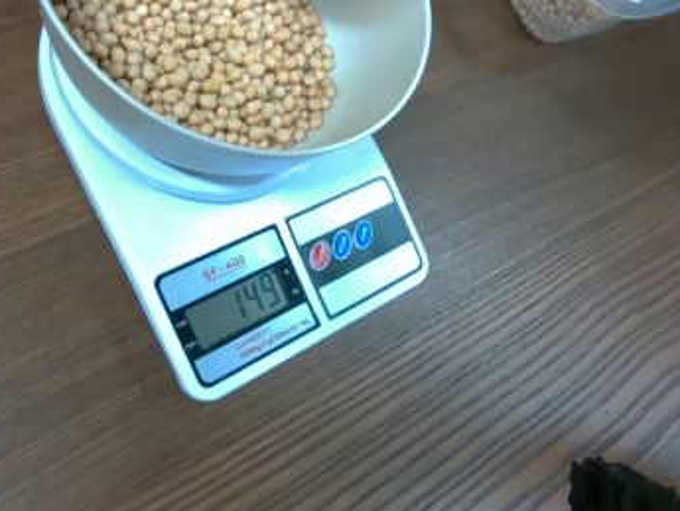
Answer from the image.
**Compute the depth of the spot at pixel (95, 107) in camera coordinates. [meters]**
Looking through the camera, the spot at pixel (95, 107) is about 0.234 meters away.

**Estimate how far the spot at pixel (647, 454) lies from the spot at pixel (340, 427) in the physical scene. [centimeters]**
distance from the spot at pixel (340, 427) to the spot at pixel (647, 454) is roughly 21.5 centimeters

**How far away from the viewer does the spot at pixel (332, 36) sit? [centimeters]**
Along the camera's viewing axis, the spot at pixel (332, 36) is 32.5 centimeters out.

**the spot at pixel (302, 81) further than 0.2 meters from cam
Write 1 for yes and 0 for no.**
1

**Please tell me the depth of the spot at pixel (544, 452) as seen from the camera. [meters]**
The spot at pixel (544, 452) is at a depth of 0.376 meters.

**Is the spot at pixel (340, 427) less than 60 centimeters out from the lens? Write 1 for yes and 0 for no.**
1

